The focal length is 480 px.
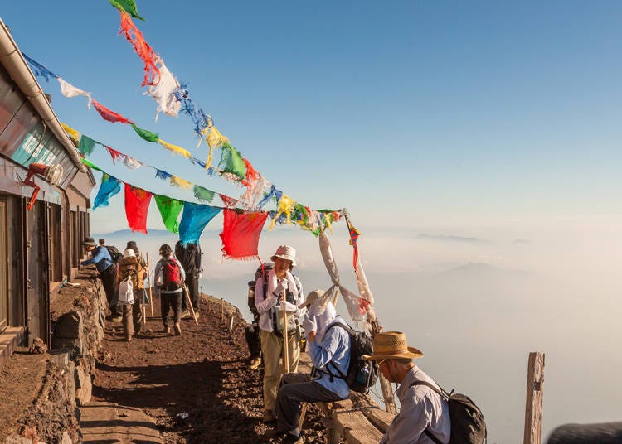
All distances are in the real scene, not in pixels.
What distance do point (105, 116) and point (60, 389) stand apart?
14.2 ft

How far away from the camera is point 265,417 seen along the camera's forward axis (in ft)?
19.9

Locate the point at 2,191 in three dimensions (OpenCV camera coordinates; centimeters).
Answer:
(-314, -31, 487)

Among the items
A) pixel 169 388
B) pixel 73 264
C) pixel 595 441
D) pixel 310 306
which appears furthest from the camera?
pixel 73 264

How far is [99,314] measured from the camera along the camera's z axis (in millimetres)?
10828

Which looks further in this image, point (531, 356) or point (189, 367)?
point (189, 367)

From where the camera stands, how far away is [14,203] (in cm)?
552

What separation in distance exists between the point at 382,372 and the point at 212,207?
5147mm

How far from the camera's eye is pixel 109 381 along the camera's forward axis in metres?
8.40

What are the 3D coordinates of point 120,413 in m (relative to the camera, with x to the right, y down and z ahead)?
(-2.59, 2.61, 6.53)

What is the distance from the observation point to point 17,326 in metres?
5.56

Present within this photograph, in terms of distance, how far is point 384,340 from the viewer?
393cm

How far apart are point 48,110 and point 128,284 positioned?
600 centimetres

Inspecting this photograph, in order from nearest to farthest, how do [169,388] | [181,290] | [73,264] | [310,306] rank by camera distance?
[310,306]
[169,388]
[181,290]
[73,264]

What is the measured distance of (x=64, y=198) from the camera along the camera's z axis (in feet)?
36.9

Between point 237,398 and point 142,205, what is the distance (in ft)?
11.9

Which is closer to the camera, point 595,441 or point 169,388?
point 595,441

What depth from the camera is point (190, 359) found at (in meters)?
9.70

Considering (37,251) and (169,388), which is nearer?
(37,251)

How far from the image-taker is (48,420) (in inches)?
150

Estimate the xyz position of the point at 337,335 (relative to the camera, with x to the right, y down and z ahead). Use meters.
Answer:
(0.28, 1.21, 5.12)

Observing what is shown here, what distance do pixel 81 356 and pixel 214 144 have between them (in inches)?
144

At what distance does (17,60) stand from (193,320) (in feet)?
33.0
